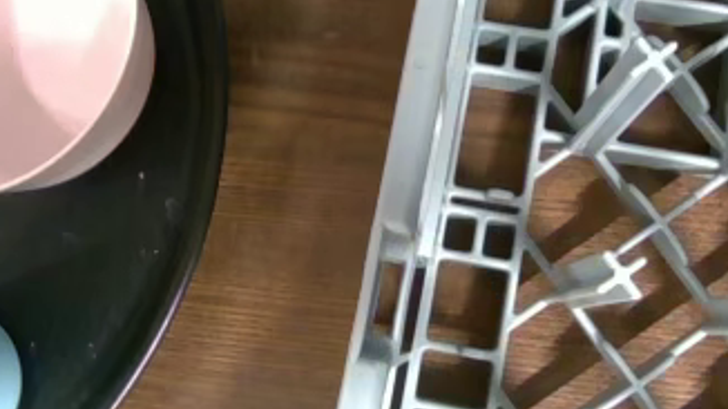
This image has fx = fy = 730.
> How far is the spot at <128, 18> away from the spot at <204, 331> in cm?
11.6 centimetres
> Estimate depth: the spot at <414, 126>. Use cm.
16.9 centimetres
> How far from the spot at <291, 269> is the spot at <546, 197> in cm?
9.8 centimetres
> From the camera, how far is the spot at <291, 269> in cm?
27.3 centimetres
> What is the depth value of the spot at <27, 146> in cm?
28.6 centimetres
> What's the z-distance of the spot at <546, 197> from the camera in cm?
26.3 centimetres
